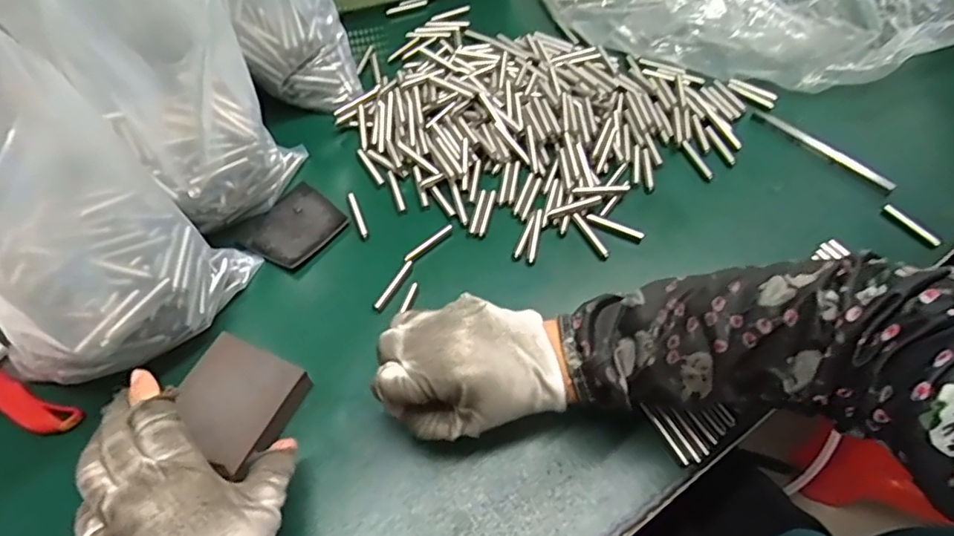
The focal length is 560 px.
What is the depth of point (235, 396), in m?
0.363
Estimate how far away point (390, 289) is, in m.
0.436
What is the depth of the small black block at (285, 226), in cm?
46.8
